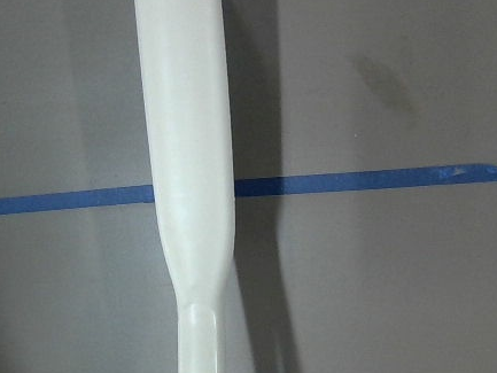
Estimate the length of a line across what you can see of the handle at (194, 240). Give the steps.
Real size ≈ 3.5 cm
Edge pixels: (162, 243), (233, 237)
Size in the image = √((233 − 162)² + (243 − 237)²) = 71 px
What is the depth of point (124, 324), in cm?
32.6
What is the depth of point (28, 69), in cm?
30.1
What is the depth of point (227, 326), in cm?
31.6
